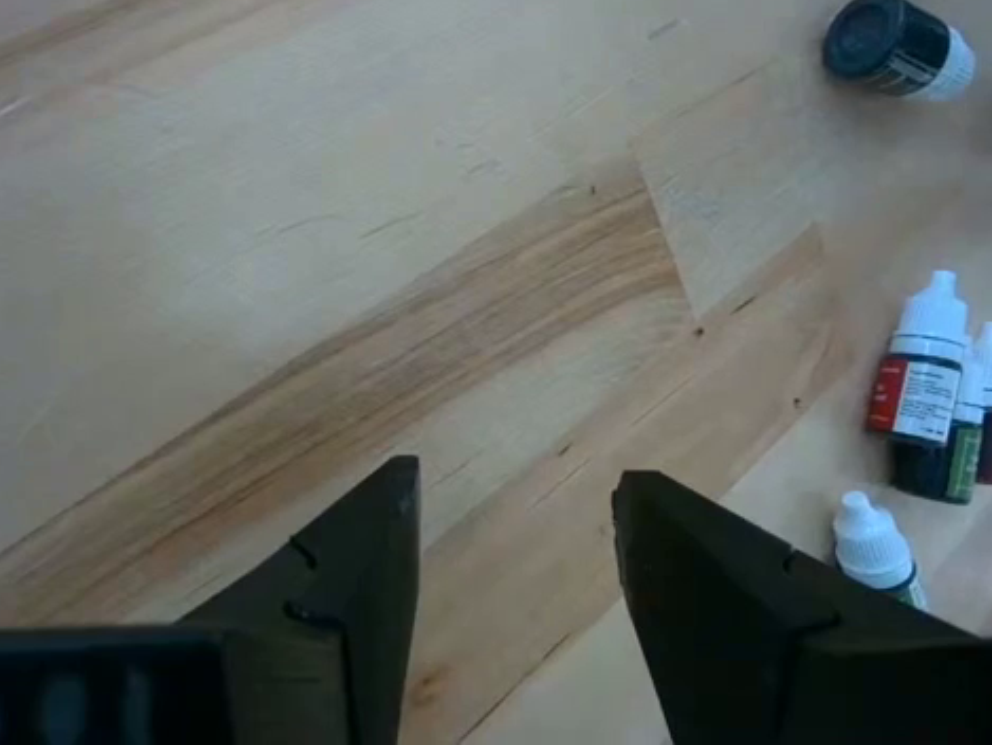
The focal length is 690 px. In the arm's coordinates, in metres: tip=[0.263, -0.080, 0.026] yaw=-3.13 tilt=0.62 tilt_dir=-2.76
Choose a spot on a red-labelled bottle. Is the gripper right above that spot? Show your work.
Red-labelled bottle: pixel (914, 392)
Spot straight below the gripper: (450, 460)
Gap right in the picture ≈ 0.131 m
Gap up in the picture ≈ 0.003 m
Picture right, in the arm's axes = (cos(yaw), sin(yaw)) = (cos(-3.13), sin(-3.13)) = (-1.000, -0.012)
Picture up, in the arm's axes = (-sin(yaw), cos(yaw)) = (0.012, -1.000)
Move = gap right × picture right + gap up × picture up = 0.131 × (-1.000, -0.012) + 0.003 × (0.012, -1.000) = (-0.131, -0.005) m
New position = tip + move = (0.263, -0.080) + (-0.131, -0.005) = (0.132, -0.085) m
Length of the move = √((-0.131)² + (-0.005)²) = 0.131 m
Lined up (within 0.02 m)? 0.131 ≥ 0.02, so no
